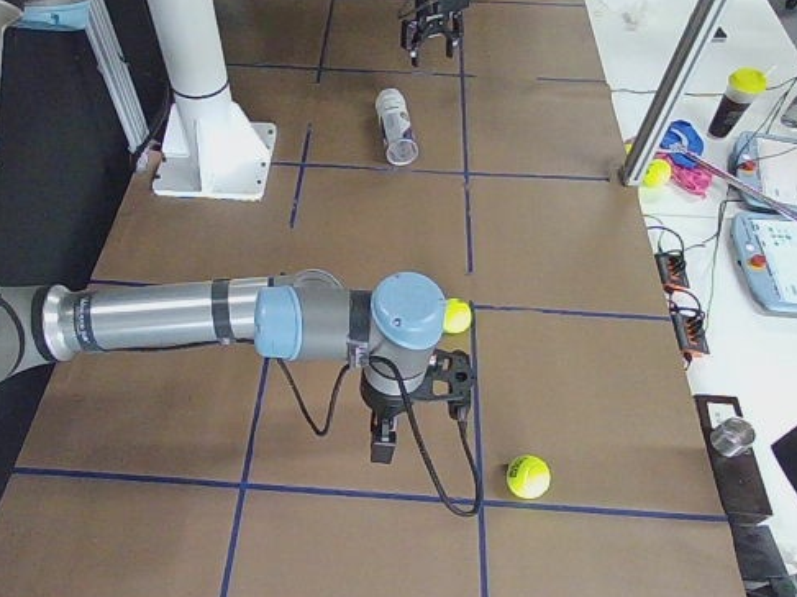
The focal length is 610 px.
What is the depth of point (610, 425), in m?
1.084
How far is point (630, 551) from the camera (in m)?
0.959
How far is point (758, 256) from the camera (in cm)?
139.2
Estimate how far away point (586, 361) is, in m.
1.163
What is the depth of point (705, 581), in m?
0.933
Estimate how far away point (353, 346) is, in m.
0.615
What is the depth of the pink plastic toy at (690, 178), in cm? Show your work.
Edges: (672, 169), (709, 187)
Real size ≈ 10.4 cm
Size in the image = √((709 − 672)² + (187 − 169)²) = 41 px
Depth = focal length × real size / size in the image = 610 × 10.4 / 41 = 154.7 cm
